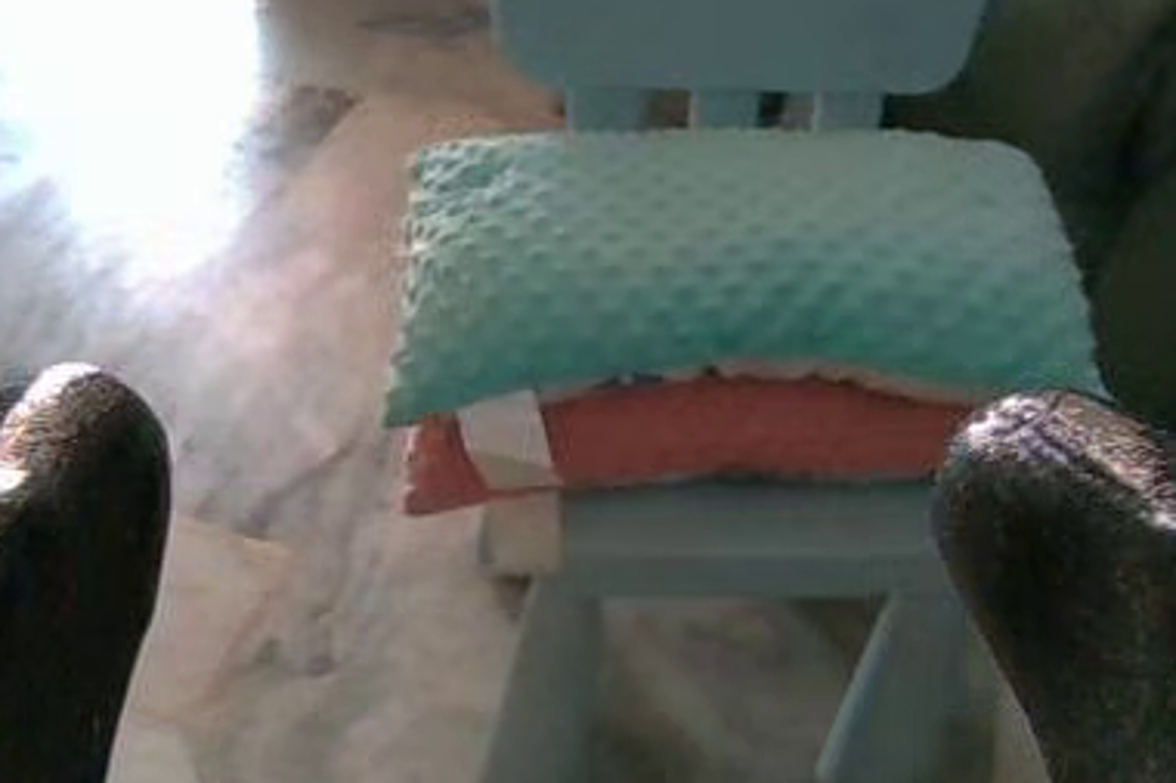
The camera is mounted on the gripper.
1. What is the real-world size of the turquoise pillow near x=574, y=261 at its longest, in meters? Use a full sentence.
The length of the turquoise pillow near x=574, y=261 is about 0.408 m.
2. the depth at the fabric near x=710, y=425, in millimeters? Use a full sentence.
Relative to the camera, the fabric near x=710, y=425 sits at a depth of 761 mm.
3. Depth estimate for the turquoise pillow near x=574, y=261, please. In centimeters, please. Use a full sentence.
The turquoise pillow near x=574, y=261 sits 74.2 cm from the camera.
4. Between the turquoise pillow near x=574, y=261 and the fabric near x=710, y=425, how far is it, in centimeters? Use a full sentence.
The estimated distance from the turquoise pillow near x=574, y=261 to the fabric near x=710, y=425 is 13.2 cm.
